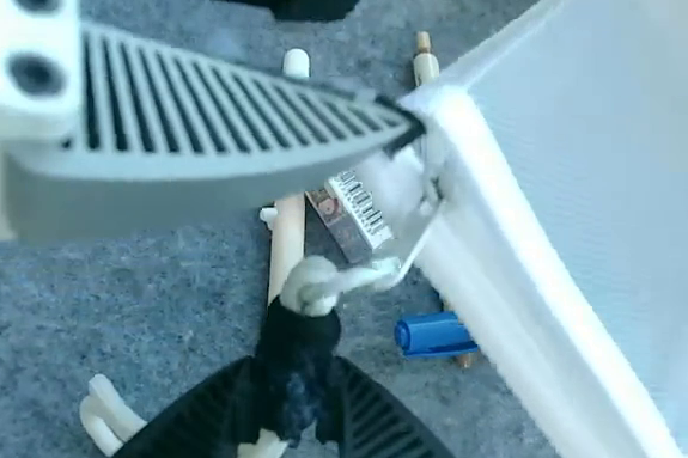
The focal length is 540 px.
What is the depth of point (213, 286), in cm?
19.2
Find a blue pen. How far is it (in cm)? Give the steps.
Pixel: (436, 335)
Edge pixels: (433, 313), (438, 356)
Apparent size = sqrt((438 - 433)^2 + (356 - 313)^2) = 43 px
Real size ≈ 1.5 cm
Distance = focal length * real size / apparent size = 540 * 1.5 / 43 = 18.8 cm
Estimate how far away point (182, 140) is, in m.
0.07
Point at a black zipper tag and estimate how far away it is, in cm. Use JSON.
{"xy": [296, 353], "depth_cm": 11.7}
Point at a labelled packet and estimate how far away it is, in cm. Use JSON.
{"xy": [352, 209], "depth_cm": 19.0}
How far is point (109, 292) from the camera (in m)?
0.19
